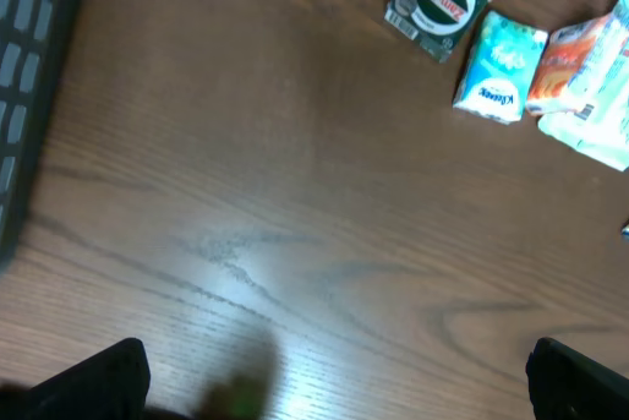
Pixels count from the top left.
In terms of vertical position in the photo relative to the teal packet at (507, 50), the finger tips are further down.
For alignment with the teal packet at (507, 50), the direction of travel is right.
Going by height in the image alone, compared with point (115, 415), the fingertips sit higher.
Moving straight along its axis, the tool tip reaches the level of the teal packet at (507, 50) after 27.2 cm.
